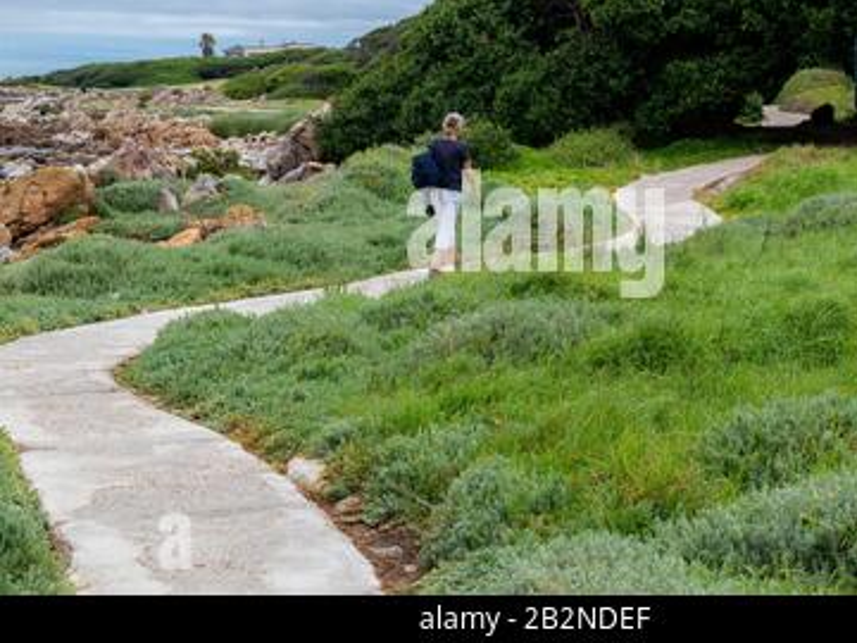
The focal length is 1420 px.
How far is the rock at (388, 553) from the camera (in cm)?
662.5
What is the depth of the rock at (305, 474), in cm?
773.8
